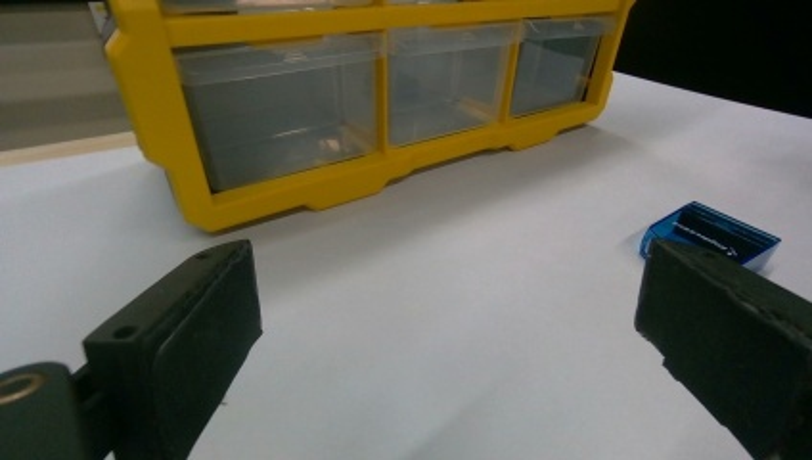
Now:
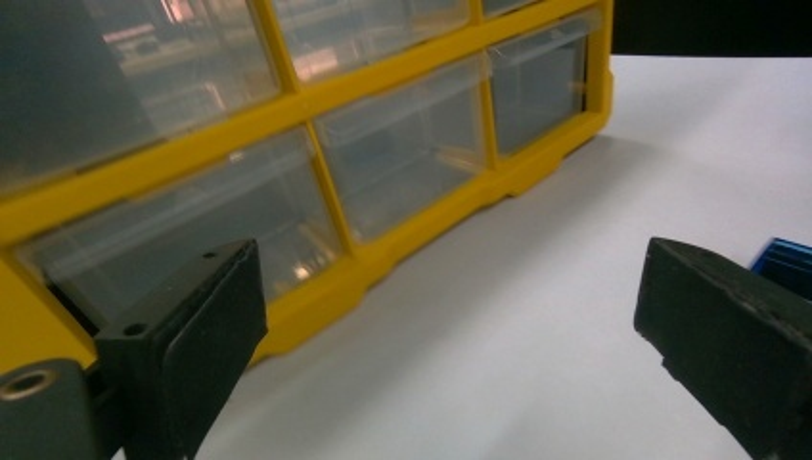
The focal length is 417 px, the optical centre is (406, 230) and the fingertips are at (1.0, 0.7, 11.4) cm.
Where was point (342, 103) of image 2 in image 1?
[411, 25]
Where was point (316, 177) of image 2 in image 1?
[376, 74]
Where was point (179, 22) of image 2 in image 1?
out of view
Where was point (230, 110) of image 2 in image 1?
[335, 3]
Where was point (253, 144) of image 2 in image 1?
[342, 34]
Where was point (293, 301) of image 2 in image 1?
[329, 172]
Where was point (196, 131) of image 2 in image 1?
[309, 9]
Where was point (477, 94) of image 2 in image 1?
[507, 55]
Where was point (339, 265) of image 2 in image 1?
[371, 156]
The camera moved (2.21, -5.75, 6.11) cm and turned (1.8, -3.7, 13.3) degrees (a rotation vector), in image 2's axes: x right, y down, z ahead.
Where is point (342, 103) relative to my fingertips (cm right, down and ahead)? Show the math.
In image 1: (411, 25)
Lens distortion: small
Corrected for the turn = (411, 25) rotated by (-1.8, 3.7, -13.3) degrees = (392, 42)
Parallax in y = 42 - 103 = -61 px
Pixels from centre = 42 - 230 = -188 px
Depth = (focal length * move down - pixels from centre * move ahead) / parallax = (417 * (-5.75) - (-188) * 6.11) / (-61) = (-2397.75 - (-1148.68)) / (-61) = -1249.07 / (-61) = 20.5 cm
Right of the camera = (x - centre x) * depth / focal length = (342 - 406) * 20.5 / 417 = -3.1 cm
Down from the camera = (y - centre y) * depth / focal length = (103 - 230) * 20.5 / 417 = -6.2 cm
From the fingertips = (right, down, depth) - fingertips = (-3.1, -6.2, 20.5) - (1.0, 0.7, 11.4) = (-4.1, -6.9, 9.1) cm
Between the fingers? no
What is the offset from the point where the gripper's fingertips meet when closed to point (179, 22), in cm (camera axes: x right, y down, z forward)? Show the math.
In image 1: out of view, so can't triangulate
Estimated depth: about 15.9 cm
Right of the camera: about -8.8 cm
Down from the camera: about -8.0 cm
From the fingertips = (right, down, depth) - fingertips = (-8.8, -8.0, 15.9) - (1.0, 0.7, 11.4) = (-9.8, -8.7, 4.5) cm
Between the fingers? no
